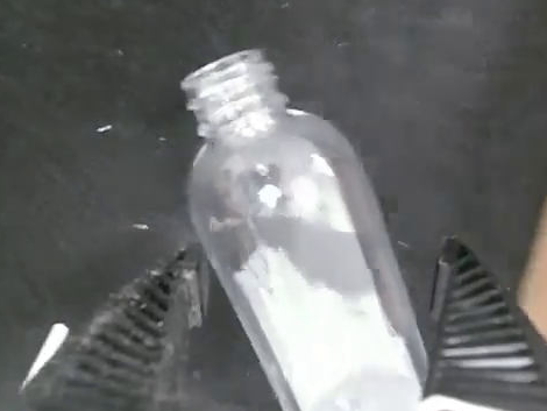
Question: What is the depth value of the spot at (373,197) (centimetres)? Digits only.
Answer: 15.3

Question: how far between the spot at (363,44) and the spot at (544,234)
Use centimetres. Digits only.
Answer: 8.3

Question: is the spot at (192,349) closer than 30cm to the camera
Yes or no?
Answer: yes

